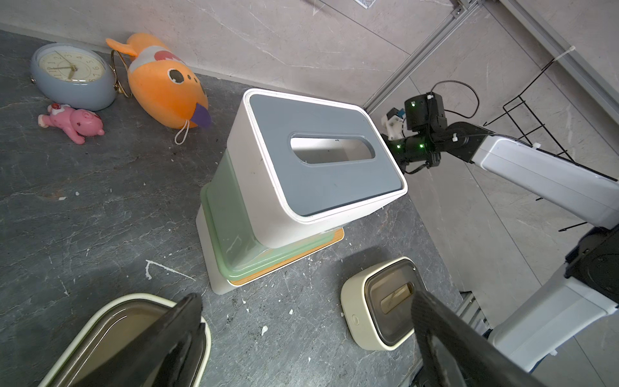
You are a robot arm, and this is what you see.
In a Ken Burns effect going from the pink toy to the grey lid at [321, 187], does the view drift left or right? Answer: Right
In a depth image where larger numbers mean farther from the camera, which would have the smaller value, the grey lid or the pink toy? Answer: The grey lid
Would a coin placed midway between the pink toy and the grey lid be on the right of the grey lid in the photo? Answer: No
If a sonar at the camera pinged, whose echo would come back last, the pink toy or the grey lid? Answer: The pink toy
